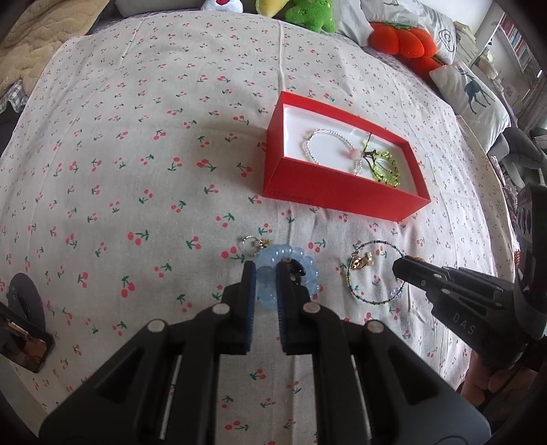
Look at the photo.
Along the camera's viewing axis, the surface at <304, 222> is 190 mm out.
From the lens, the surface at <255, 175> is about 198 mm away.
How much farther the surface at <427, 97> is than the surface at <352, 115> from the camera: 189 mm.
